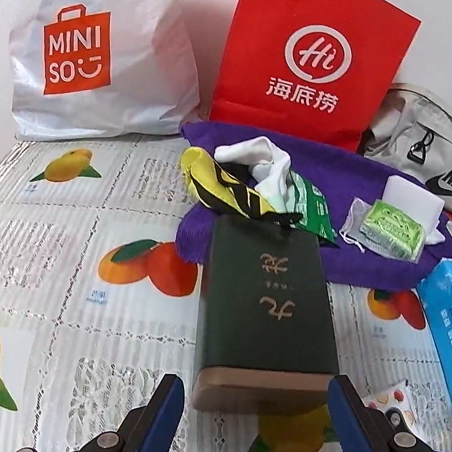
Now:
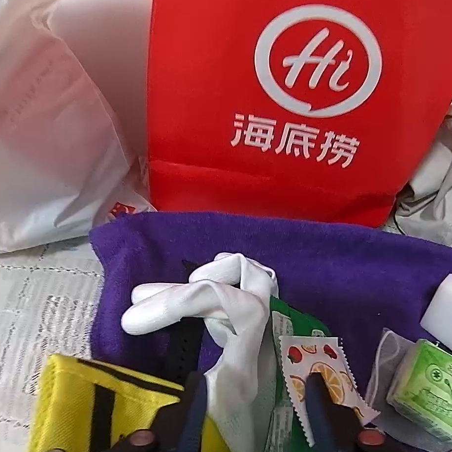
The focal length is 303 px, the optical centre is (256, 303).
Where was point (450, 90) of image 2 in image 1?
[392, 71]
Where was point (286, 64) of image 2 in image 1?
[301, 53]
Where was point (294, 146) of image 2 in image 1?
[301, 98]
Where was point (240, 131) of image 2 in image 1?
[272, 86]
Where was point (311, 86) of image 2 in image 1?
[313, 66]
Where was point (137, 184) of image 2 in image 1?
[199, 115]
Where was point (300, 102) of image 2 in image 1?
[306, 74]
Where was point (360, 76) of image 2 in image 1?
[339, 62]
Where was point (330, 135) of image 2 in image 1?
[321, 93]
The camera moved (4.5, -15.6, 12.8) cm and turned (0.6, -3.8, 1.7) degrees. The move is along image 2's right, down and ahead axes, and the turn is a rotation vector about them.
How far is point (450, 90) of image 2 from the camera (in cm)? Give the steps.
Match in image 1: (392, 71)
Lens distortion: too large to triangulate
Estimated depth ≈ 15.1 cm
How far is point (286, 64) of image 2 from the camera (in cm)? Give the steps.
Match in image 1: (301, 53)
Lens distortion: too large to triangulate
Estimated depth ≈ 15.0 cm
